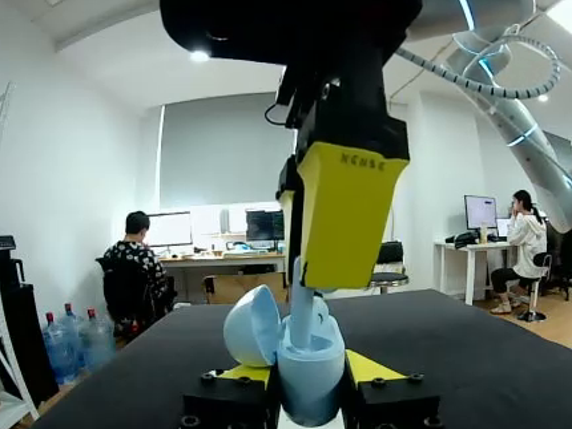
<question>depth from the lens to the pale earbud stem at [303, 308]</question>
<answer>approx. 3.5 inches</answer>
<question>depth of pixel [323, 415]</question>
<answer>approx. 3.3 inches</answer>
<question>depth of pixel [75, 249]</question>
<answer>approx. 74.6 inches</answer>
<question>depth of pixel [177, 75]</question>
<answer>approx. 93.8 inches</answer>
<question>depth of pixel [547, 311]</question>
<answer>approx. 65.7 inches</answer>
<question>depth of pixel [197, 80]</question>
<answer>approx. 100.7 inches</answer>
